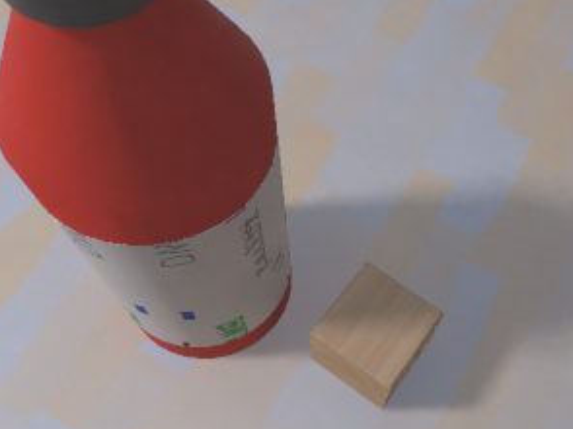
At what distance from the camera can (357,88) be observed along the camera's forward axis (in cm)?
29.4

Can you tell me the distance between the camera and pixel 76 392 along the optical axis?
0.234 meters

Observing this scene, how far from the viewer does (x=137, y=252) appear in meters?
0.157

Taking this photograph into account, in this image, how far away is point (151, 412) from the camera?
22.9 centimetres

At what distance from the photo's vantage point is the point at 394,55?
11.94 inches

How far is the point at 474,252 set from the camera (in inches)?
9.91

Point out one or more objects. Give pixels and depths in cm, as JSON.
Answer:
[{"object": "block", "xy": [373, 334], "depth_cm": 20.4}, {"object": "bottle", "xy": [131, 96], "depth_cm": 12.7}]

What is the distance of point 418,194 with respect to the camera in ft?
0.873
